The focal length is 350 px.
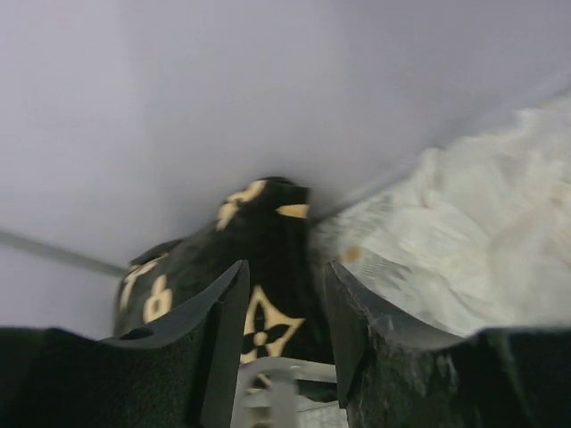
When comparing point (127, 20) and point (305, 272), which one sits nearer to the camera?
point (127, 20)

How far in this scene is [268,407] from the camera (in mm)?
268

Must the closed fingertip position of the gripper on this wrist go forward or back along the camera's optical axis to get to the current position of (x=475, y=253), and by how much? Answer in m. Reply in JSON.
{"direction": "forward", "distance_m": 0.350}

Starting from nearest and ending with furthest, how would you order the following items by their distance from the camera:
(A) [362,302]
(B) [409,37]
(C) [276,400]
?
(A) [362,302], (C) [276,400], (B) [409,37]

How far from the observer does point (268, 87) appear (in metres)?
0.571

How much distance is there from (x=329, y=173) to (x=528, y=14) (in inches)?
16.24

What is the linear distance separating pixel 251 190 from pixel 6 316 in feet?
2.164

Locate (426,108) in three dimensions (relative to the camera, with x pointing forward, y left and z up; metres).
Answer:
(0.621, -0.247, 0.196)

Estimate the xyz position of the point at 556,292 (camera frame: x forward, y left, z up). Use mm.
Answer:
(421, -326, -90)

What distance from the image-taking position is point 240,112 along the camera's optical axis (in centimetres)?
60.9

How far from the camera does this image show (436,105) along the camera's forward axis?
61.8 centimetres

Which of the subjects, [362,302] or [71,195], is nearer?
[362,302]

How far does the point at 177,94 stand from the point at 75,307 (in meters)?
0.689

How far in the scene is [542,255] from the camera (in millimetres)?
447

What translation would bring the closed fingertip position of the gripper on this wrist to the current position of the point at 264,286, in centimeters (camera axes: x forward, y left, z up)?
(46.7, 4.2, -10.2)

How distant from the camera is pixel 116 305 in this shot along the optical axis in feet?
2.896

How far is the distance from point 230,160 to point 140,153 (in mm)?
173

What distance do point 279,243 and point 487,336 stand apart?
0.615 m

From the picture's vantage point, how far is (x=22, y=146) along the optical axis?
2.110 ft

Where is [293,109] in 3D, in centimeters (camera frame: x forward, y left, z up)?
(60.9, -0.8, 19.0)

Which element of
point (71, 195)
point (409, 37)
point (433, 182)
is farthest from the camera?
point (71, 195)

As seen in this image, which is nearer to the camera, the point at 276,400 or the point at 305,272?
the point at 276,400

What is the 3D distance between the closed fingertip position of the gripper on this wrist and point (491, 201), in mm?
457

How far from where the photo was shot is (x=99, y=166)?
27.37 inches

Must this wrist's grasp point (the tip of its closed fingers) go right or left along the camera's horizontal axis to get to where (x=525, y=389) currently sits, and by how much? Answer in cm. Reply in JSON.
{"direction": "right", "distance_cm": 2.2}

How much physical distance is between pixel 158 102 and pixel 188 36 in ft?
0.433

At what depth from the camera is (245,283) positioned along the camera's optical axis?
5.13 inches
